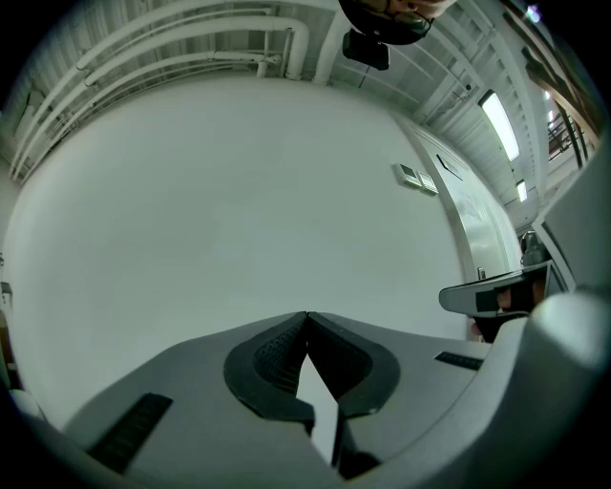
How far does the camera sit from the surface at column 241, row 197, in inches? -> 10.2 inches
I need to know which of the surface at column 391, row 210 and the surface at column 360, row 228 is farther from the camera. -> the surface at column 391, row 210
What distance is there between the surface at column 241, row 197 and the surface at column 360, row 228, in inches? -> 9.8 inches
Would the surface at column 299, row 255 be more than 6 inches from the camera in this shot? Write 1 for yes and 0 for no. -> 1
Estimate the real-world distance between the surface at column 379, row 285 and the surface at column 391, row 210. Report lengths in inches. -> 7.9 inches
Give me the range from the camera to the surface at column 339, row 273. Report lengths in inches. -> 9.9 inches
